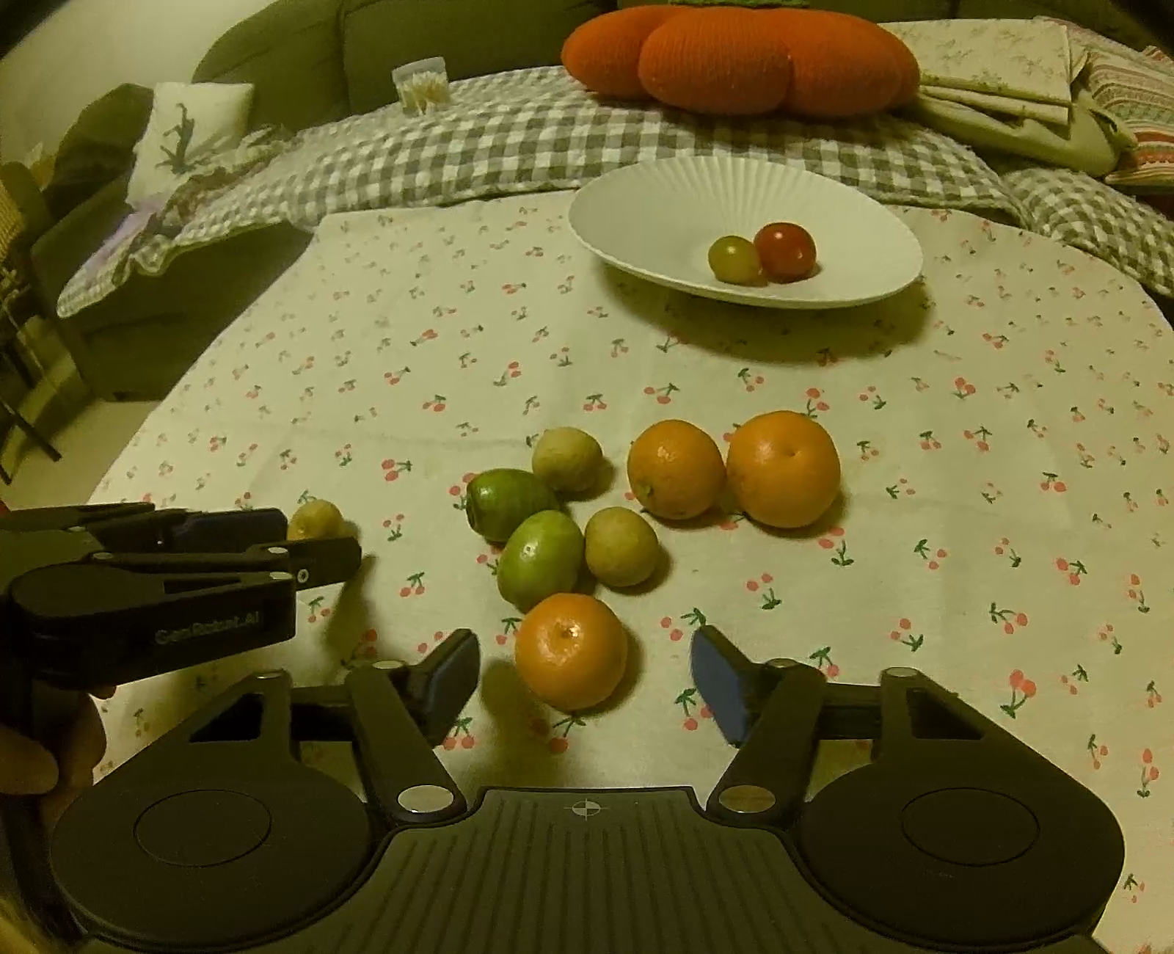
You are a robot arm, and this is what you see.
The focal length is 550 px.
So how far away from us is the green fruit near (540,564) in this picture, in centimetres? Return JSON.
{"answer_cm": 17.4}
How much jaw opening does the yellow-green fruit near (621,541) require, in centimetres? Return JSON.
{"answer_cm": 2.4}
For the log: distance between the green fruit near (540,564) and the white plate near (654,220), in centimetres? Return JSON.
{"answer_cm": 25.5}
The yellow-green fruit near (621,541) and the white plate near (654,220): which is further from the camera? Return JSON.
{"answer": "white plate"}
